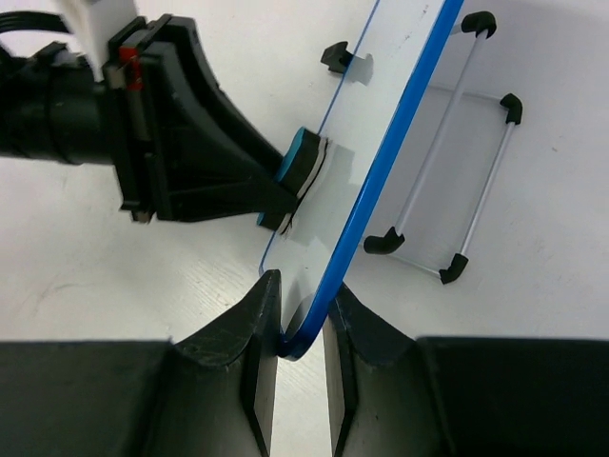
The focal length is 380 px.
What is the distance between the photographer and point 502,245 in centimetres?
28.4

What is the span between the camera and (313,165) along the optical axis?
22.3 centimetres

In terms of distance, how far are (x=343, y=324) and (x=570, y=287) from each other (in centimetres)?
25.5

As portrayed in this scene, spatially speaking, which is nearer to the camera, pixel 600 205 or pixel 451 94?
pixel 600 205

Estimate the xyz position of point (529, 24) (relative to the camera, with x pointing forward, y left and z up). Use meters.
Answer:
(0.306, -0.188, 0.168)

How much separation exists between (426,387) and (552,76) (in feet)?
1.147

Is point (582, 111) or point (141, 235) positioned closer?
point (582, 111)

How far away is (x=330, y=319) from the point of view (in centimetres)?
9.6

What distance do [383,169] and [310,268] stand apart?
0.147ft

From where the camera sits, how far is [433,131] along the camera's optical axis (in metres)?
0.314

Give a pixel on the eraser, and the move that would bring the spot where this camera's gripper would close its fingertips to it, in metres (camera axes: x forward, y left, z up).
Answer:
[302, 168], offset (0.075, -0.003, 0.054)

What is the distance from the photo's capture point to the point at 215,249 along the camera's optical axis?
353mm

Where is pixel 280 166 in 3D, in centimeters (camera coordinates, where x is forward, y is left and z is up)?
(25.7, 1.5, 4.2)

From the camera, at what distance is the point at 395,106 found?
113 millimetres

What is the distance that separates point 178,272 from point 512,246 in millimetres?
291

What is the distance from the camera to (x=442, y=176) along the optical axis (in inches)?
12.01

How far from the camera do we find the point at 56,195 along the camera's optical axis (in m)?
0.422

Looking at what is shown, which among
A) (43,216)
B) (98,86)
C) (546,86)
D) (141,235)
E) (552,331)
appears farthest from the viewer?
(43,216)
